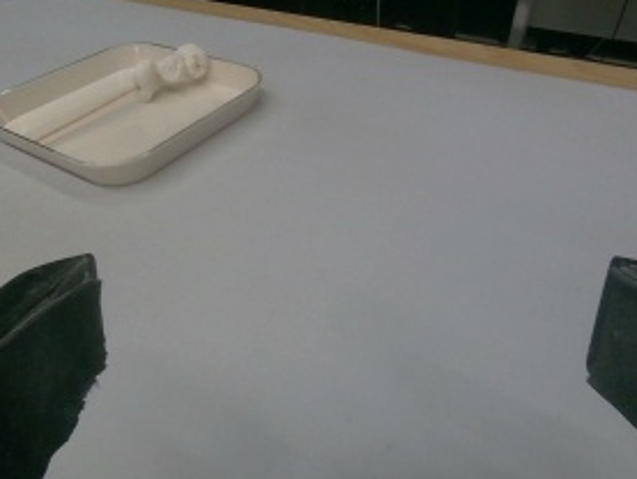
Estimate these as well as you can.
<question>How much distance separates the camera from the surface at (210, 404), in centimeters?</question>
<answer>17.7 cm, roughly.</answer>
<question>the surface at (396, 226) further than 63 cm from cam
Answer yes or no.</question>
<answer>No</answer>
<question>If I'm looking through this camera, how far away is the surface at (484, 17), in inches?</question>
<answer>Close to 65.9 in.</answer>
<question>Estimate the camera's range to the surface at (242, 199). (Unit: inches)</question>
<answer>The camera is 10.6 in from the surface at (242, 199).</answer>
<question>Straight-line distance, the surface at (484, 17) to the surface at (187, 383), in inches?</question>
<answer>70.3 in</answer>
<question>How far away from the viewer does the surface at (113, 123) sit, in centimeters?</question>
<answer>About 33.4 cm.</answer>
